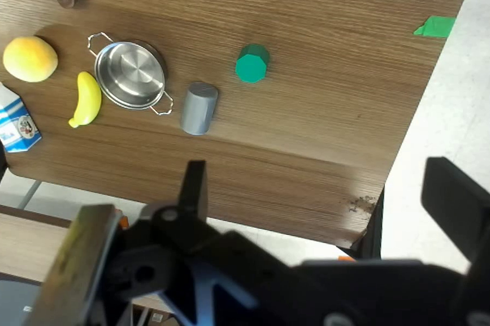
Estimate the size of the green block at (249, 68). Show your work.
Physical size ≈ 5.1 cm
Edge pixels: (246, 82), (257, 44)
Size in the image = √((257 − 246)² + (82 − 44)²) = 40 px
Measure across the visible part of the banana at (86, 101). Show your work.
Physical size ≈ 7.5 cm
Edge pixels: (82, 124), (92, 75)
Size in the image = √((92 − 82)² + (124 − 75)²) = 50 px
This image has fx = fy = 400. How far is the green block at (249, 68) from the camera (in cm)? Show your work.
Depth = focal length × physical size ÷ size in the image = 400 × 5.1 ÷ 40 = 51.0 cm
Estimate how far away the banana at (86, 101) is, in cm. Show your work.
Depth = focal length × physical size ÷ size in the image = 400 × 7.5 ÷ 50 = 60.0 cm
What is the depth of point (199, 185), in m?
0.133
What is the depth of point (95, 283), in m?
0.087
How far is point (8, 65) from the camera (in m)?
0.544
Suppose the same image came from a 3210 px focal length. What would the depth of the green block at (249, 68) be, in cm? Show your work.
Depth = focal length × physical size ÷ size in the image = 3210 × 5.1 ÷ 40 = 409.3 cm
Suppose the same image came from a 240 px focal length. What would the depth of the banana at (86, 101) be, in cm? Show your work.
Depth = focal length × physical size ÷ size in the image = 240 × 7.5 ÷ 50 = 36.0 cm
